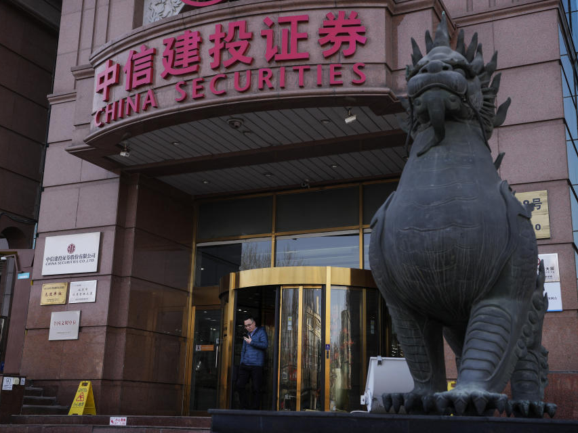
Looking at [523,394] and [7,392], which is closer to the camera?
[523,394]

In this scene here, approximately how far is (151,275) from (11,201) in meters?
4.68

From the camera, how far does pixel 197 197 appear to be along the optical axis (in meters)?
14.7

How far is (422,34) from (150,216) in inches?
254

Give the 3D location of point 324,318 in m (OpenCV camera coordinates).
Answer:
(0.60, 1.76, 11.58)

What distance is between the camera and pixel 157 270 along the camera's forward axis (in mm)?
13431

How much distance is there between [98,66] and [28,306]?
4961 mm

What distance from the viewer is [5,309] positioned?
17.3 meters

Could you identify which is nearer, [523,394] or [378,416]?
[378,416]

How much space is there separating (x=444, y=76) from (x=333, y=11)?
22.1 feet

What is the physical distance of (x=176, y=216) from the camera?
558 inches

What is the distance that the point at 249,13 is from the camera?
10.1 m

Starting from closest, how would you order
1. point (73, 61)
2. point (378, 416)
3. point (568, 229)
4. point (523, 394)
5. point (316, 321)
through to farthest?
point (378, 416), point (523, 394), point (568, 229), point (316, 321), point (73, 61)

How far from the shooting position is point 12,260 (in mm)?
16926

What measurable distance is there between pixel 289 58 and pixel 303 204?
463 cm

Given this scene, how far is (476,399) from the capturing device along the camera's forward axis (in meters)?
3.05

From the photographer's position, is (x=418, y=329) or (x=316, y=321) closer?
(x=418, y=329)

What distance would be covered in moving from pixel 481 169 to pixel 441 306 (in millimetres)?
737

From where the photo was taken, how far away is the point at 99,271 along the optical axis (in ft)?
41.1

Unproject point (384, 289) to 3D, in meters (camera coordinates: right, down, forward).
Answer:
(0.52, 0.40, 3.65)

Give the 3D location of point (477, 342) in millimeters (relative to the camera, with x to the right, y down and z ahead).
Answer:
(914, 613, 3289)

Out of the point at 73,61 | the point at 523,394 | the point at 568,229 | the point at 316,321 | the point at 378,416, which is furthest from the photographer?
the point at 73,61

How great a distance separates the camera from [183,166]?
1297 cm
